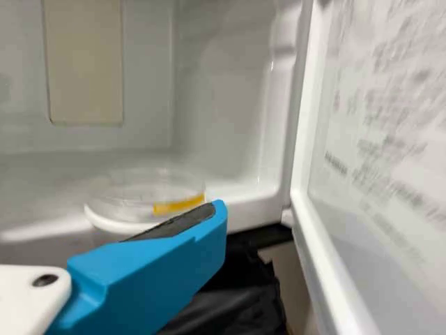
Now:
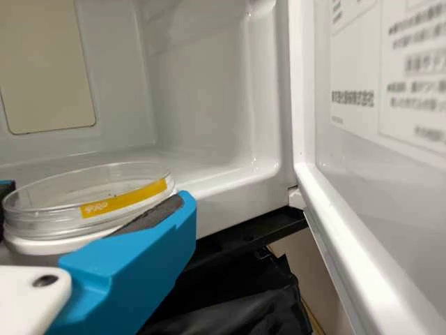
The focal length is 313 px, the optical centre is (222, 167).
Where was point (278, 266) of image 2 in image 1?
[264, 268]
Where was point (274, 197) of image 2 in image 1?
[270, 214]
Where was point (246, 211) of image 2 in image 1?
[245, 222]
